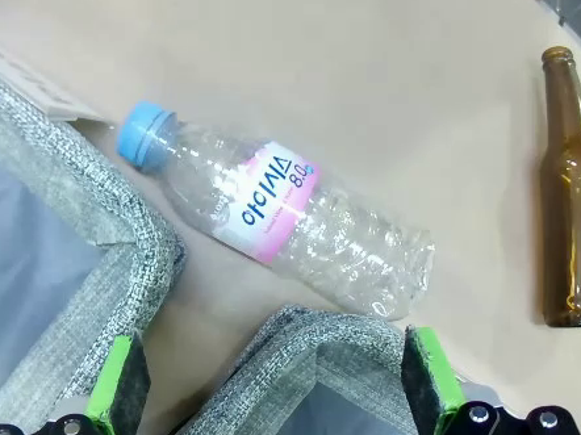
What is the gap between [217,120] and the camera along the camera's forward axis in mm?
266

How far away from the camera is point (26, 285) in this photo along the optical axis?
0.23 metres

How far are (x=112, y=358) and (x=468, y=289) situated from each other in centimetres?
23.1

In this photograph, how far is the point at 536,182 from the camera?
30.6cm

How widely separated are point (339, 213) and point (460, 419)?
145 millimetres

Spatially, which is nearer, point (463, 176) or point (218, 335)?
point (218, 335)

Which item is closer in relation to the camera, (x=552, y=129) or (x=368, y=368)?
(x=368, y=368)

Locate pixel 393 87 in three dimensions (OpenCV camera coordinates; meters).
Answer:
(0.066, -0.083, 0.291)

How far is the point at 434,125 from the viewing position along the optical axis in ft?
0.96

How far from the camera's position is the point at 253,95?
27.2 centimetres

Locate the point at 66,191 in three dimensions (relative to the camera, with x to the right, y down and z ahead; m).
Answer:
(-0.109, -0.013, 0.214)

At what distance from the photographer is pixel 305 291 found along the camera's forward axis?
0.864 feet

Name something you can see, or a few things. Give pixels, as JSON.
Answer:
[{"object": "clear bottle", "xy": [288, 216]}]

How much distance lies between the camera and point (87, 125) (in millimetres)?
250

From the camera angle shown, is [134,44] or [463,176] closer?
[134,44]

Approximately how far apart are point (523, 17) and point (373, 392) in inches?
11.86

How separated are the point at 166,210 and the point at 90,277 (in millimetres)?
56

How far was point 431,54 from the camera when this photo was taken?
0.30 metres
